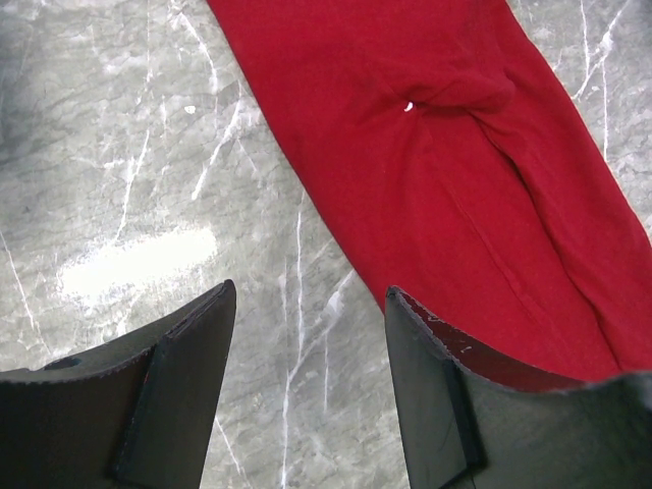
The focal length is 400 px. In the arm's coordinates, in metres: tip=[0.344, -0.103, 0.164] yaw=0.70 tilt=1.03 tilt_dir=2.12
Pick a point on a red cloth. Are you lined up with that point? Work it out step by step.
Red cloth: at (476, 199)
Going straight down, the gripper lands at: (267, 296)
Error right in the image ≈ 0.172 m
Error up in the image ≈ 0.084 m
Image right, in the arm's axes = (cos(yaw), sin(yaw)) = (cos(0.70), sin(0.70)) = (0.765, 0.644)
Image up, in the arm's axes = (-sin(yaw), cos(yaw)) = (-0.644, 0.765)
Move = error right × image right + error up × image up = 0.172 × (0.765, 0.644) + 0.084 × (-0.644, 0.765) = (0.077, 0.175) m
New position = tip + move = (0.344, -0.103) + (0.077, 0.175) = (0.421, 0.072) m
Length of the move = √(0.077² + 0.175²) = 0.191 m
Lined up (within 0.02 m)? 0.191 ≥ 0.02, so no
